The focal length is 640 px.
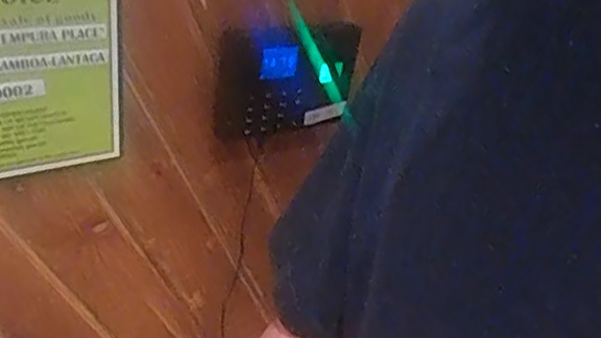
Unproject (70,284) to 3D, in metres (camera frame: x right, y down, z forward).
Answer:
(-0.252, 0.126, 0.699)

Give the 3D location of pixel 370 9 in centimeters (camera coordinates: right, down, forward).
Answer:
(8.5, -19.2, 76.9)

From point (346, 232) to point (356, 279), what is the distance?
0.03 meters

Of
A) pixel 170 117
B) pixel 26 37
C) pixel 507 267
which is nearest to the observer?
pixel 507 267

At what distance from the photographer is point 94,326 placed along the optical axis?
741 millimetres

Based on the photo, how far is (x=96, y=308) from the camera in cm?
73.3

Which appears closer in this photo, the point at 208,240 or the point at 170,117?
the point at 170,117

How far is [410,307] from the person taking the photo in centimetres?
43.3

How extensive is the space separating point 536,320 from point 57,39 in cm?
45.5

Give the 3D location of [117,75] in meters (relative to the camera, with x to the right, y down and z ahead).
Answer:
(-0.178, -0.091, 0.619)

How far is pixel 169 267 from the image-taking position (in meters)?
0.78

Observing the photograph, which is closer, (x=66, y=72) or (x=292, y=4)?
(x=66, y=72)

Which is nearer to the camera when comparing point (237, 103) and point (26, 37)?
point (26, 37)

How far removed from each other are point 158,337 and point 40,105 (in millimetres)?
363

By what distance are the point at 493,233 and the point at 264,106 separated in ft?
1.16

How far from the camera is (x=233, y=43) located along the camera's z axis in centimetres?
70.5

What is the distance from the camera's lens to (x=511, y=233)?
425 millimetres

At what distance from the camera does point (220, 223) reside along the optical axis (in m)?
0.79

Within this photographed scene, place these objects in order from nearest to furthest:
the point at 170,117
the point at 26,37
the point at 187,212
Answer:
the point at 26,37, the point at 170,117, the point at 187,212

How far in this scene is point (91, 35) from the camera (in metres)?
0.58

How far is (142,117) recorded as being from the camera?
0.66 meters

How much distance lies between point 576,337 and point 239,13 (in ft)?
1.55

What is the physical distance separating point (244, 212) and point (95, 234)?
0.610 ft
